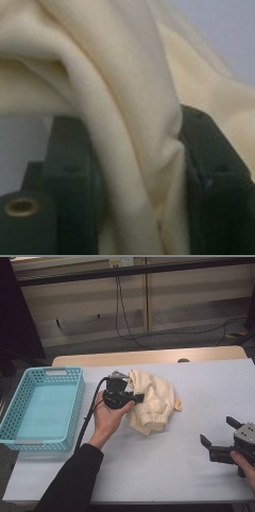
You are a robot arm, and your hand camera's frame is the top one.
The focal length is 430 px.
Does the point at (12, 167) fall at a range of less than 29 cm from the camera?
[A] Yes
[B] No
[A] Yes
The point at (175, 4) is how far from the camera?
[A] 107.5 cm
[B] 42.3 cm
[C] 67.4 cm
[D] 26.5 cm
[D] 26.5 cm
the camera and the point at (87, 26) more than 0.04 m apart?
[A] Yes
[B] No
[A] Yes
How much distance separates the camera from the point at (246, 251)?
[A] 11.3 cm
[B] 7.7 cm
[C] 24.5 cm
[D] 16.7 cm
[B] 7.7 cm
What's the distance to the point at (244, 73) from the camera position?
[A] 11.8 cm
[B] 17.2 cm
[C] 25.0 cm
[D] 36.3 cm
[C] 25.0 cm
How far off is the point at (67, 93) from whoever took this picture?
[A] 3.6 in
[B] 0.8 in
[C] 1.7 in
[A] 3.6 in
